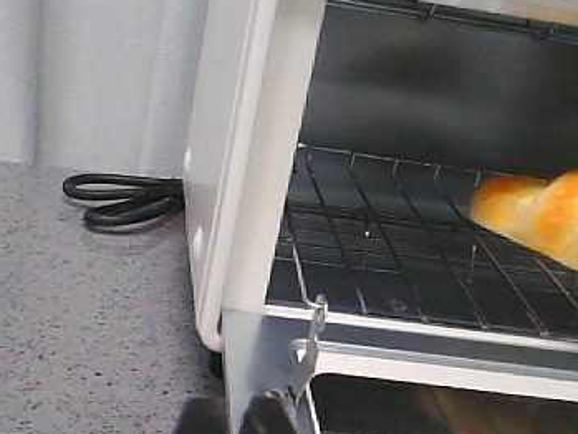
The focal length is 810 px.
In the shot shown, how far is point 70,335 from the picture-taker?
15.19 inches

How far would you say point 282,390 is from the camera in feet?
0.996

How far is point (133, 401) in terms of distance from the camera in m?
0.346

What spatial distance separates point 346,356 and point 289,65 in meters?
0.120

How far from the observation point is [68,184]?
531 millimetres

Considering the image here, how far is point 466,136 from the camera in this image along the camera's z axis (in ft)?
1.833

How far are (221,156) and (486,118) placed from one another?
27.0 centimetres

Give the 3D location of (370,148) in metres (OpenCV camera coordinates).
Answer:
(0.054, -0.046, 0.550)

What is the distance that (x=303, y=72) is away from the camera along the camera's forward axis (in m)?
0.311

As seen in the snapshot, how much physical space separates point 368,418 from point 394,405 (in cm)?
2.0

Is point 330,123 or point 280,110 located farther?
point 330,123

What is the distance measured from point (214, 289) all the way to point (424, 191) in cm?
26.1

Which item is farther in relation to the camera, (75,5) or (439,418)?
(75,5)

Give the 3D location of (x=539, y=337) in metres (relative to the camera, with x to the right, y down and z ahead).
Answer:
(0.114, 0.055, 0.384)

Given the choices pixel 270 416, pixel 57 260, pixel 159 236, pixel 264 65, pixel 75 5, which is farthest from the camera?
pixel 75 5

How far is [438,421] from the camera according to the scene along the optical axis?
1.227ft

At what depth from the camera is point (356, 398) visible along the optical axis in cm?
37.9

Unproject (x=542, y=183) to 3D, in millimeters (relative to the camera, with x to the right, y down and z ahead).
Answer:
(113, -15, 376)

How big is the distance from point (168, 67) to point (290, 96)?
0.957 feet

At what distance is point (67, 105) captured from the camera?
1.948 feet

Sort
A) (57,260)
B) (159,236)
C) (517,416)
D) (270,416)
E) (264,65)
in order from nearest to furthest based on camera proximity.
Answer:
1. (270,416)
2. (264,65)
3. (517,416)
4. (57,260)
5. (159,236)

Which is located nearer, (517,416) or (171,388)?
(171,388)

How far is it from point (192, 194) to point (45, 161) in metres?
0.210
